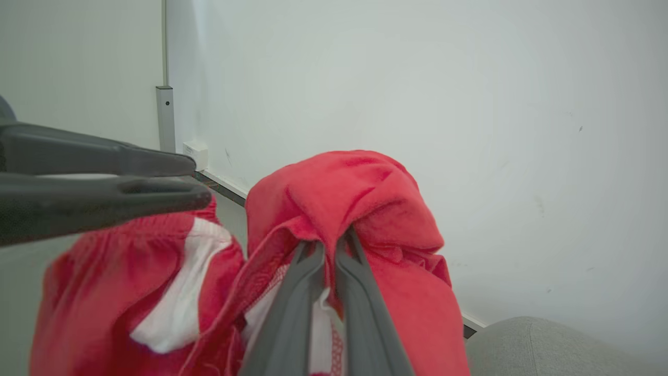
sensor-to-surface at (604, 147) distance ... 45 centimeters
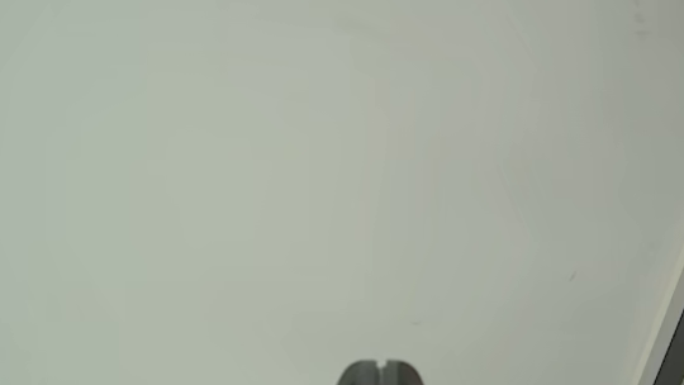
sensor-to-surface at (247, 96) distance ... 67 centimeters
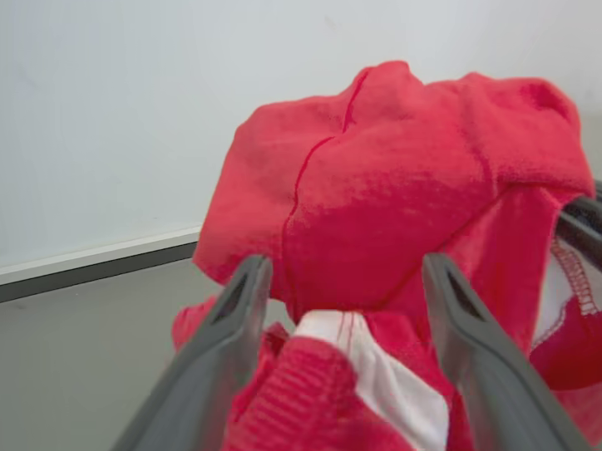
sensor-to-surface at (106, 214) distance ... 70 centimeters
